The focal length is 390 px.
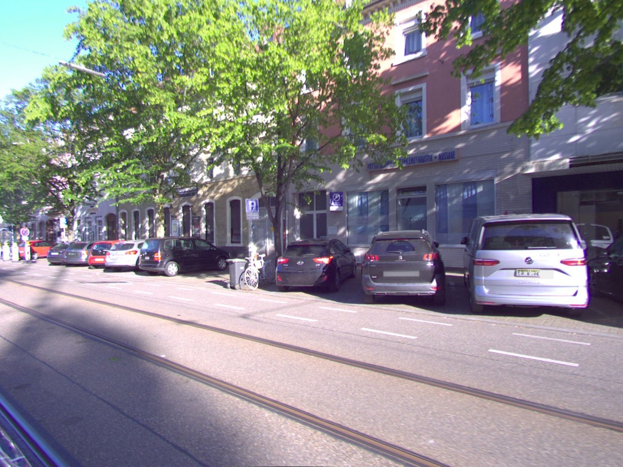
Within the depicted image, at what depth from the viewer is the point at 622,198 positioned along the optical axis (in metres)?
14.7

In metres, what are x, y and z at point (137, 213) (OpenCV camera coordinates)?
(-13.54, -1.51, 29.66)

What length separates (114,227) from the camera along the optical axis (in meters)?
32.4

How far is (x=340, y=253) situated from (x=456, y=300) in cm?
368

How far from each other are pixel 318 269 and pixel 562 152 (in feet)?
27.7

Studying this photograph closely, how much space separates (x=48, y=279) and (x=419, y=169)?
15211mm

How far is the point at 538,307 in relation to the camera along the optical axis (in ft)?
25.4

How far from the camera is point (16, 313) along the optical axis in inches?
297

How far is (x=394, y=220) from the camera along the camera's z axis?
626 inches

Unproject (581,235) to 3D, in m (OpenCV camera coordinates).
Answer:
(4.59, 0.03, 6.83)

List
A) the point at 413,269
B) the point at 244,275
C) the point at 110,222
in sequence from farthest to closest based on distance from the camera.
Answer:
the point at 110,222, the point at 244,275, the point at 413,269

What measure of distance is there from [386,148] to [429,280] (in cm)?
695

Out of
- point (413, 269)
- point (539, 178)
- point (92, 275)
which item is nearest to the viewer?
point (413, 269)

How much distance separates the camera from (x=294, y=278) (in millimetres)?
10666

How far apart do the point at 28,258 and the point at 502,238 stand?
30.1m

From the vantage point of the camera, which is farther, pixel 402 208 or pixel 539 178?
pixel 402 208

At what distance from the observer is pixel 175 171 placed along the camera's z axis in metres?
21.1

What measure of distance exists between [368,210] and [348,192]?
1.31 metres

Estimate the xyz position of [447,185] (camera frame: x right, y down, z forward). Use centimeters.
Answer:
(505, -176, 1470)

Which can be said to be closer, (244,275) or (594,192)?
(244,275)

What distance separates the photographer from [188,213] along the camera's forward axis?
2526 centimetres

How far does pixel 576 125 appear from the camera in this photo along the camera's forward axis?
12.1m

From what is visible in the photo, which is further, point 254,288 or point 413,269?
point 254,288
